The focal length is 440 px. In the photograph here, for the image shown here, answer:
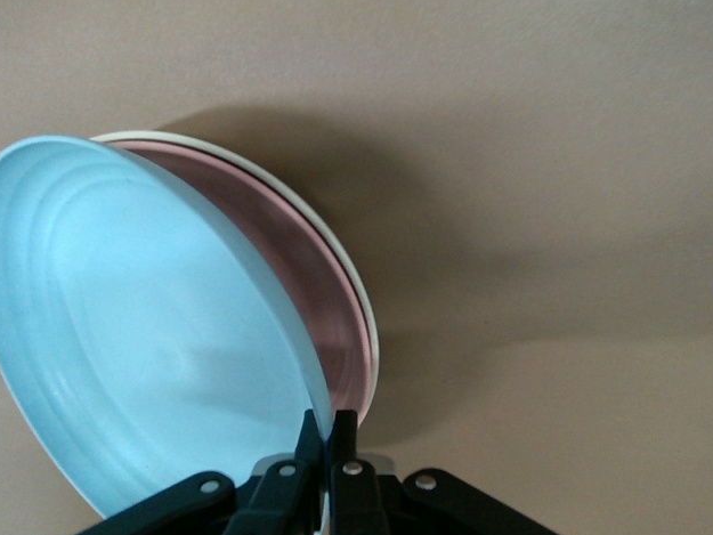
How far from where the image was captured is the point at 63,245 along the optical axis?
18.1 centimetres

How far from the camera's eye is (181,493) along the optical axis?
10.6cm

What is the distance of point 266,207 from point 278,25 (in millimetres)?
71

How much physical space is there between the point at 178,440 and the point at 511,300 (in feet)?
0.548

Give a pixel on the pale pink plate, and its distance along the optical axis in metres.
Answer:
[317, 299], 0.193 metres

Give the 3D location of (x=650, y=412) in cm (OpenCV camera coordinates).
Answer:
(13.6, 6.7, 20.0)

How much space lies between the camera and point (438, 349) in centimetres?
21.7

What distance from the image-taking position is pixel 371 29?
0.540 feet

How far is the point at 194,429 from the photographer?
0.201 m

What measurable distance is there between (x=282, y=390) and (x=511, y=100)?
0.463 ft

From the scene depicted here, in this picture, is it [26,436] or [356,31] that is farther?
[26,436]

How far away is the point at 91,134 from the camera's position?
0.694ft

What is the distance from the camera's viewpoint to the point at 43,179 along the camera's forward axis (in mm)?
160

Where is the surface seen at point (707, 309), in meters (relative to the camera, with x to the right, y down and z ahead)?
(0.143, 0.017, 0.176)

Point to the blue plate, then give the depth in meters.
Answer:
[142,326], 0.188 meters

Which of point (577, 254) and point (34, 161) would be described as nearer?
point (34, 161)

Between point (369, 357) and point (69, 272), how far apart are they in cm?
13.3

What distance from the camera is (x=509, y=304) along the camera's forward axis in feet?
0.649

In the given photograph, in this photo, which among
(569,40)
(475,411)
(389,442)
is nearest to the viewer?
(569,40)
